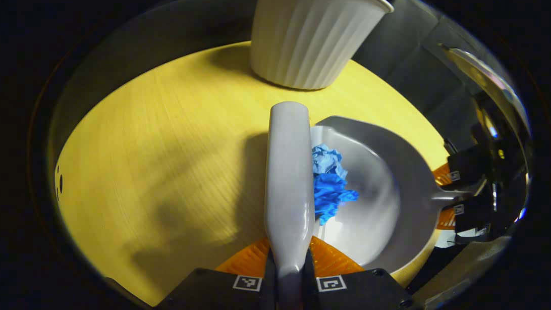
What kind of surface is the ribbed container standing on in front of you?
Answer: A yellowish, wood-look tabletop
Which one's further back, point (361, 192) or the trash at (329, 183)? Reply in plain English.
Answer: Looking at point (361, 192) and the trash at (329, 183), the one further back is point (361, 192).
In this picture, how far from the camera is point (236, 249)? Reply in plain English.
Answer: Point (236, 249) lies at roughly 13.0 cm from the camera.
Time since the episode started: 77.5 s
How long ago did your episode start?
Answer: 77.5 seconds ago
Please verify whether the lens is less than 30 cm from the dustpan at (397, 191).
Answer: yes
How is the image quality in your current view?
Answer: The wide-angle view is dark around the edges and a little soft, but the main objects are clear.
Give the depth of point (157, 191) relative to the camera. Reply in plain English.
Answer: Along the camera's viewing axis, point (157, 191) is 14.3 cm out.
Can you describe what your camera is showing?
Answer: My gripper is holding a pale handle over a table, beside a grey dustpan-like scoop with crumpled blue pieces in it, and a ribbed white container stands behind.
